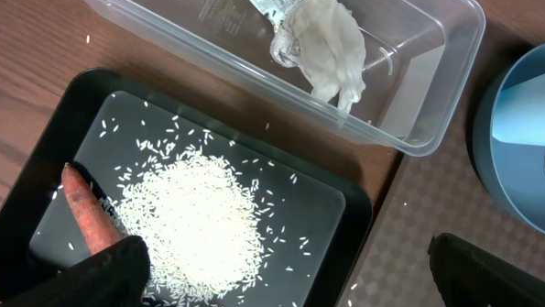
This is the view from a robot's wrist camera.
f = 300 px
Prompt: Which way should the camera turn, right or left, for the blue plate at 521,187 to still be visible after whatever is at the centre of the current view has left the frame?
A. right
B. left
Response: A

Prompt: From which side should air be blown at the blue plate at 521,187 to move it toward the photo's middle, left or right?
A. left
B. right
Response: B

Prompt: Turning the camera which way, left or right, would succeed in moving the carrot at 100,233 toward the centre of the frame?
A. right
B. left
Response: B

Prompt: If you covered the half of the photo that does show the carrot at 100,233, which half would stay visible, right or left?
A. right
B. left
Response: A

